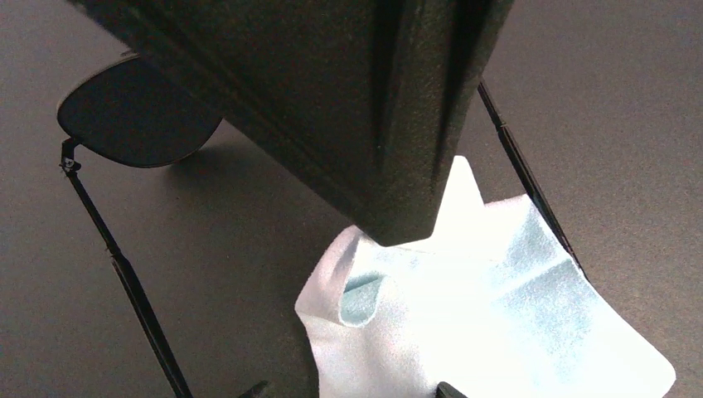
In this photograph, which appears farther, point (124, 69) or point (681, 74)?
point (681, 74)

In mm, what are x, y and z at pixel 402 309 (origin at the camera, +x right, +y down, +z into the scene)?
(15, 34, 113)

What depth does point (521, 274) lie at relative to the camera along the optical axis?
120mm

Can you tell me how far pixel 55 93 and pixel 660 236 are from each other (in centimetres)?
27.6

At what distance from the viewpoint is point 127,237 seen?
0.499 ft

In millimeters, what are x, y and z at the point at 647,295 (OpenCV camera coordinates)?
(101, 32, 123)

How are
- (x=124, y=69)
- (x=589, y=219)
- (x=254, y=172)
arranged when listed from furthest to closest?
1. (x=254, y=172)
2. (x=589, y=219)
3. (x=124, y=69)

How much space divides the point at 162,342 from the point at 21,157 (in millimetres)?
120

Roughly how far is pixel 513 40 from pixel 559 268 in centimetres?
10.4

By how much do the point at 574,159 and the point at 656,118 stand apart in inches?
1.49

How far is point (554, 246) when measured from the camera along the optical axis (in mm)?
121

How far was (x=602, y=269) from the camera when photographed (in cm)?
12.8

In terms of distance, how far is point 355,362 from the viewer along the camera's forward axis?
11.4 cm

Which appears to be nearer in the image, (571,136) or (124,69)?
(124,69)

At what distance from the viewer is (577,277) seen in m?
0.119

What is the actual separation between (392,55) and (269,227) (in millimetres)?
110

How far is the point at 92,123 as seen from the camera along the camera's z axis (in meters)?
0.121

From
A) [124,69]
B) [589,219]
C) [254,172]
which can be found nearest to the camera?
[124,69]

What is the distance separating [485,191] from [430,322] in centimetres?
5.6

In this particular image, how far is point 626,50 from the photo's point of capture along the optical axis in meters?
0.154

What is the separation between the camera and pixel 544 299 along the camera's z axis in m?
0.117

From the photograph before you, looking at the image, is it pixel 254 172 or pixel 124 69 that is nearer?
pixel 124 69

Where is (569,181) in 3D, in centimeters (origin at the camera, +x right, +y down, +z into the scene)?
(8.3, -0.8, 13.9)
